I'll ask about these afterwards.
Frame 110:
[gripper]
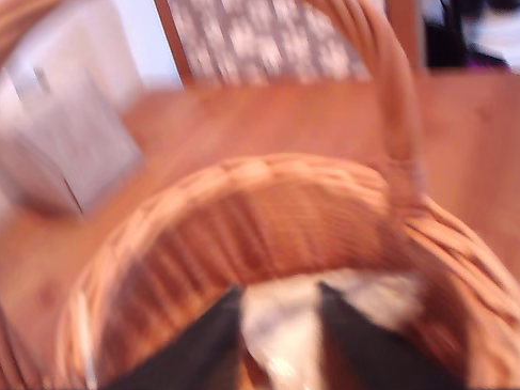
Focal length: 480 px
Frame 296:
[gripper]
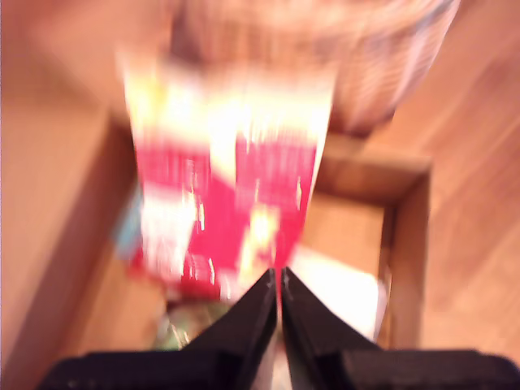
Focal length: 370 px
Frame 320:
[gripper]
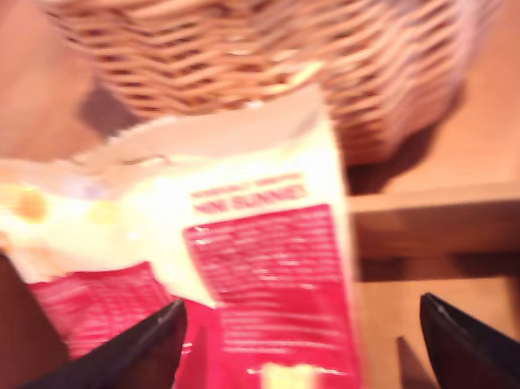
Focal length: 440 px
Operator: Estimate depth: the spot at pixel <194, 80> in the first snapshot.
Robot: 65 centimeters
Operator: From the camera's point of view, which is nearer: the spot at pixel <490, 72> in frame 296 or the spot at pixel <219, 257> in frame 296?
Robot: The spot at pixel <219, 257> in frame 296
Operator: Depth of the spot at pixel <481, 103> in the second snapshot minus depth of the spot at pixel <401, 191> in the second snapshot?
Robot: 6 centimeters
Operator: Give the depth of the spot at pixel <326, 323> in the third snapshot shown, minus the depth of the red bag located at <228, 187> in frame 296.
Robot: -9 centimeters
